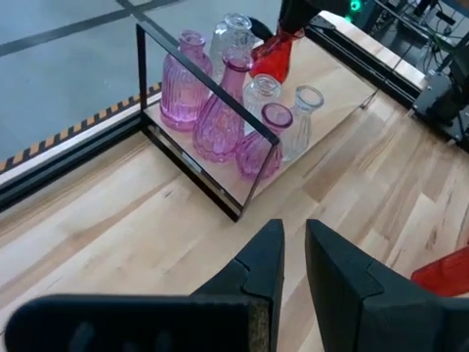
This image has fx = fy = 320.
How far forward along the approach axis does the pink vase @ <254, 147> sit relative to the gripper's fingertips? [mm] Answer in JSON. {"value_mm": 273}
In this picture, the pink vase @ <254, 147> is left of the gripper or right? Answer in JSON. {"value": "left"}
